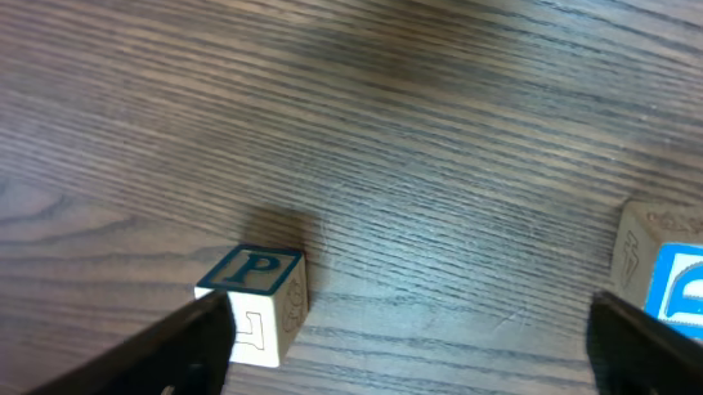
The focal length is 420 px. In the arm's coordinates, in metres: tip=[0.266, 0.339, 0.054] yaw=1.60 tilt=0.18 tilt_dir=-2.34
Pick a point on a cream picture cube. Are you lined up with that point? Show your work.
Cream picture cube: pixel (259, 273)
Going straight down, the gripper lands at: (430, 208)
Offset right in the image ≈ -0.061 m
Offset up in the image ≈ -0.023 m
Image right, in the arm's axes = (cos(yaw), sin(yaw)) = (cos(1.60), sin(1.60)) = (-0.029, 1.000)
Image up, in the arm's axes = (-sin(yaw), cos(yaw)) = (-1.000, -0.029)
Move = offset right × image right + offset up × image up = -0.061 × (-0.029, 1.000) + (-0.023) × (-1.000, -0.029) = (0.025, -0.060) m
New position = tip + move = (0.266, 0.339) + (0.025, -0.060) = (0.291, 0.279) m
Distance to move = √(0.025² + (-0.060)²) = 0.065 m
Lined up (within 0.02 m)? 0.065 ≥ 0.02, so no
